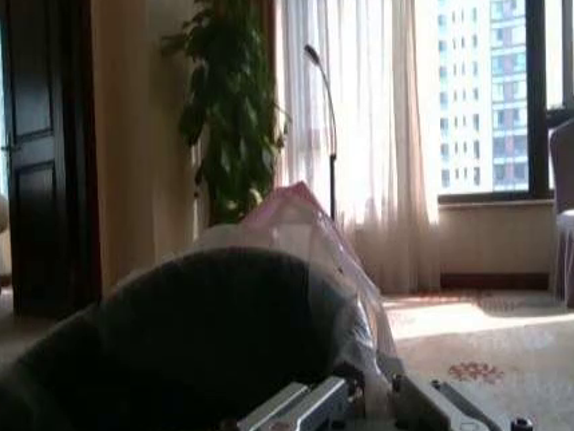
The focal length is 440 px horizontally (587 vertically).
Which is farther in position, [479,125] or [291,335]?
[479,125]

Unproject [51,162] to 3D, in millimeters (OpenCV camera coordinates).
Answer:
(-1557, -262, 3098)

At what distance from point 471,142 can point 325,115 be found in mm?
1140

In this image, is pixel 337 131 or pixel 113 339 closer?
pixel 113 339

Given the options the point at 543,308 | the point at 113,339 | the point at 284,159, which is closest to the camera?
the point at 113,339

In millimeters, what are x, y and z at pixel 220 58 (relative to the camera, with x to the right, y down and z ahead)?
(-425, -764, 2915)

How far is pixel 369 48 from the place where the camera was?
330.7cm

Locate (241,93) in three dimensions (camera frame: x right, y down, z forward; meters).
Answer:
(-0.288, -0.598, 2.912)

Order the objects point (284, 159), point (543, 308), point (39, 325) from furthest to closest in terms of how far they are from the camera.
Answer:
point (284, 159) > point (39, 325) > point (543, 308)

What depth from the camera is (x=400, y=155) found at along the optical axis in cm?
316.9

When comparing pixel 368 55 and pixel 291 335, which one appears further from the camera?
pixel 368 55

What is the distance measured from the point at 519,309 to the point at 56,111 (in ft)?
10.08

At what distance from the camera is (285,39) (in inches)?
141.90

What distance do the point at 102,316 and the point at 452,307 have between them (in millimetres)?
2629

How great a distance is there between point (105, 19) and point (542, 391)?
3014 mm

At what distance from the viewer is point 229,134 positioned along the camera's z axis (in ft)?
9.49

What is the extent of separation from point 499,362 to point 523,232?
1.55 metres

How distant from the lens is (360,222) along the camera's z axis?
3.34 metres

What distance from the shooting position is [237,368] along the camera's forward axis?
226 millimetres

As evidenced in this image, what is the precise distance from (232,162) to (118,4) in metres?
1.09

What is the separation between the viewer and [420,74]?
3138mm

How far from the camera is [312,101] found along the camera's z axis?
138.48 inches

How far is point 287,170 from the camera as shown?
356.6cm
